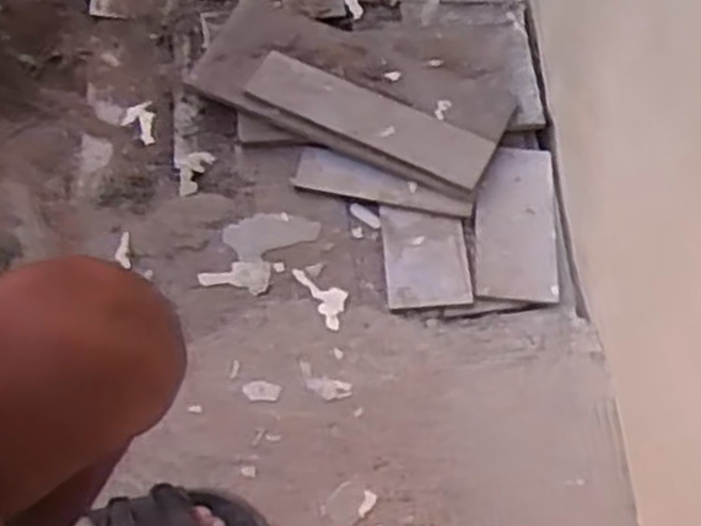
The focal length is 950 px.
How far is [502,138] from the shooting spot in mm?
1087

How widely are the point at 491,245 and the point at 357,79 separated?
0.836ft

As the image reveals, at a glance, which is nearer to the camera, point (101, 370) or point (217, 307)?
point (101, 370)

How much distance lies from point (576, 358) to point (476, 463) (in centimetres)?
15.1

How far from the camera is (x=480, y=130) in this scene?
1087mm

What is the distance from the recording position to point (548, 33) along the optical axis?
1119 mm

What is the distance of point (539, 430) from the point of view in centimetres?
91.5

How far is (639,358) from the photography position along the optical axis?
2.710 ft

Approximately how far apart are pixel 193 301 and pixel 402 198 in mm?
253

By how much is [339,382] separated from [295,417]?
57 millimetres

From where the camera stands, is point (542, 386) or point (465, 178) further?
point (465, 178)

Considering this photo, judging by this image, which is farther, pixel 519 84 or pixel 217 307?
pixel 519 84

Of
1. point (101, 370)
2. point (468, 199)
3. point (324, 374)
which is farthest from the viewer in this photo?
point (468, 199)

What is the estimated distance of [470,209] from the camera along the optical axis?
1.034 metres

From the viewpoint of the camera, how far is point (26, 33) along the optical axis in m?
1.182

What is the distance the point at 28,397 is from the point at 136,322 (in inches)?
2.22

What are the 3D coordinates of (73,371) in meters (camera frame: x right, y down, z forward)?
(-0.118, 0.046, 0.403)

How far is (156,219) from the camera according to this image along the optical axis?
3.461 feet

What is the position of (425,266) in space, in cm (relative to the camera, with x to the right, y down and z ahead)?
(7.9, 0.3, 100.5)

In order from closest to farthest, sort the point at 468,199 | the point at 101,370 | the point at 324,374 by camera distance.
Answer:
1. the point at 101,370
2. the point at 324,374
3. the point at 468,199

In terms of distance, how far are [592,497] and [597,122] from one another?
0.377m

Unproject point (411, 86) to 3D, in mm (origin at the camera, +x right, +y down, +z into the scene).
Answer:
(72, -205, 1112)

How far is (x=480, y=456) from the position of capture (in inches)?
35.54
